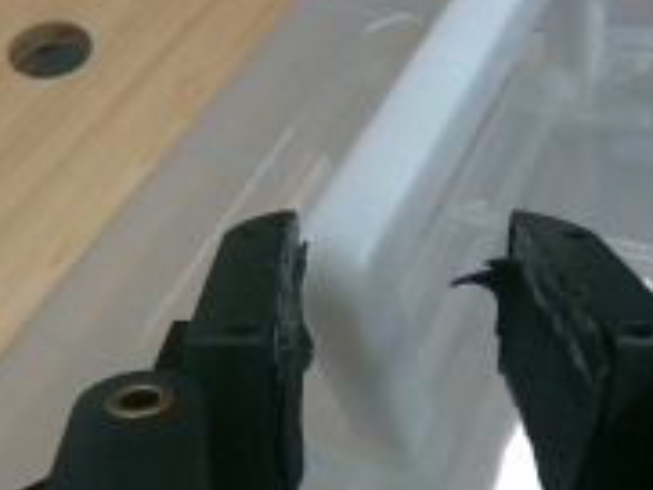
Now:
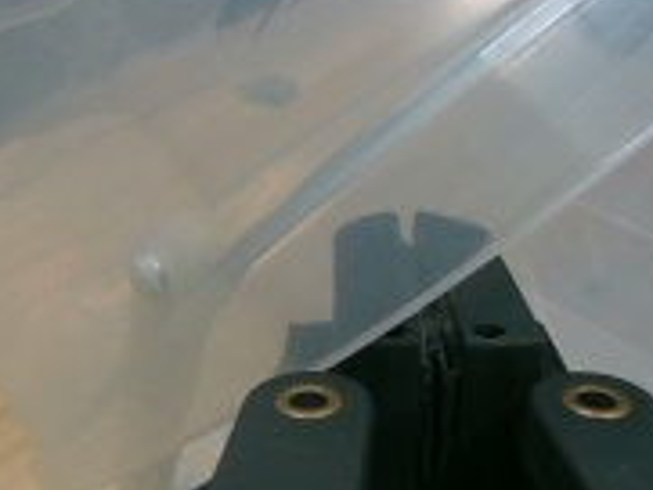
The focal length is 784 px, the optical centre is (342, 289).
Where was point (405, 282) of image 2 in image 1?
moved
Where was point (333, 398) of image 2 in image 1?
on the gripper
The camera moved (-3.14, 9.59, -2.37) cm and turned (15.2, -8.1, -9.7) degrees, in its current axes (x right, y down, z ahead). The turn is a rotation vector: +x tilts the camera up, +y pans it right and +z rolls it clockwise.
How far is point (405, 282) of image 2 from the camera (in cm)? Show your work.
In image 1: it moved, so can't triangulate
Estimated depth ≈ 9.7 cm
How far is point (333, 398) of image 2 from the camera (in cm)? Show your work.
In image 1: it moves with the camera, so can't triangulate
Estimated depth ≈ 8.0 cm
